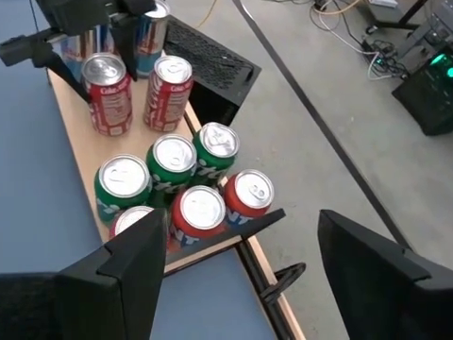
Query: the red Coca-Cola can at (x=106, y=76), width
Reply in plain English.
Result: Maybe 2.0 inches.
Query: Is the green can at (x=123, y=179) small enough across to fit a 6 inches opening?
Result: yes
Query: Depth of the Coke can at (x=198, y=206) from the viewer? Reply in plain English.
Result: About 14.2 inches.
Query: Longest visible extent of the red Coca-Cola can at (x=106, y=76)? Reply in plain English.
Result: Around 4.8 inches long.
